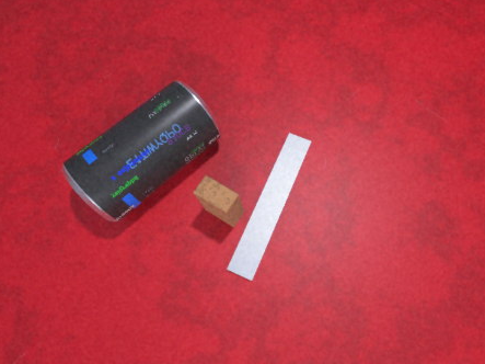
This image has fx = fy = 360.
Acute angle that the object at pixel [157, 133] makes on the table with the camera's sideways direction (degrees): 42
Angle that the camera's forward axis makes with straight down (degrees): 19
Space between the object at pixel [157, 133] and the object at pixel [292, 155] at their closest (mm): 58
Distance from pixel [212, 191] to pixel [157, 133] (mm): 67
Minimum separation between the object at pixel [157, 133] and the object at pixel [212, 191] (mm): 31
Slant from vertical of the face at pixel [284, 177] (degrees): 90
